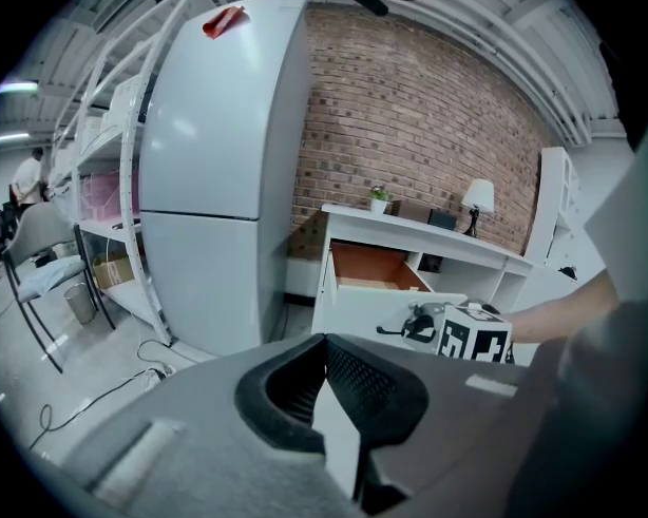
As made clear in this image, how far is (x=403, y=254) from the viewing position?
525 millimetres

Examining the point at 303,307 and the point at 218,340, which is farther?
the point at 303,307

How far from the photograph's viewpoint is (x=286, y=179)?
2.211 feet

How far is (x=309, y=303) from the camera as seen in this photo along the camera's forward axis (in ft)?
3.85

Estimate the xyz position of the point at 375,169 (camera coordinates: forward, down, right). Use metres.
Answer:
(0.892, -0.558, 0.318)

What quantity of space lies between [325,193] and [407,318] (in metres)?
0.86

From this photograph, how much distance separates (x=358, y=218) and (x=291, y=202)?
1.814 ft

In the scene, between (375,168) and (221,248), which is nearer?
(221,248)

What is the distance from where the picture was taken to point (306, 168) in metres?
0.90

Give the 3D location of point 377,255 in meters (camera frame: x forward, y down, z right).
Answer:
(0.521, -0.010, 0.179)

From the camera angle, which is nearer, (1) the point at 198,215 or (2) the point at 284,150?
(1) the point at 198,215

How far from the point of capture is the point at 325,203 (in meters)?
0.97

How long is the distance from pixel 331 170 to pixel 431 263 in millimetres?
937

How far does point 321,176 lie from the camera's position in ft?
3.01

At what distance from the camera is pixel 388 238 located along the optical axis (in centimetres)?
47.9

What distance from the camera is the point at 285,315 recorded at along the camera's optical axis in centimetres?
104.3

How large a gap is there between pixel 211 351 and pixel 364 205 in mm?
1212

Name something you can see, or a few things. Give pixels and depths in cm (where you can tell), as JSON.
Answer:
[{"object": "tall white fridge", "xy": [224, 168], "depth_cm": 35.4}, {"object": "lamp", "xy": [478, 195]}, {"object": "open drawer", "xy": [372, 266], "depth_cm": 53.7}]
